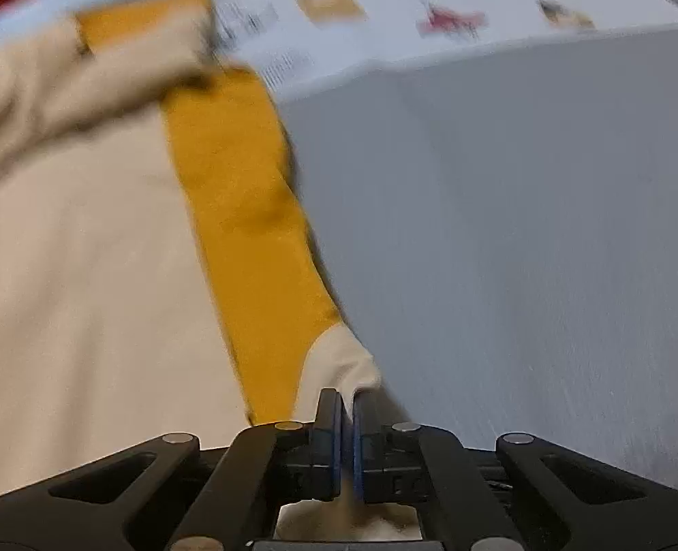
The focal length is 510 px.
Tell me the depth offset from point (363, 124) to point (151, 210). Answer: -0.055 m
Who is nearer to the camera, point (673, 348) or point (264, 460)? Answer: point (264, 460)
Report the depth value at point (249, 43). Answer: 0.484 m
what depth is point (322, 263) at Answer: 0.281 m
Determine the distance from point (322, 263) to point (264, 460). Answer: 0.201 m
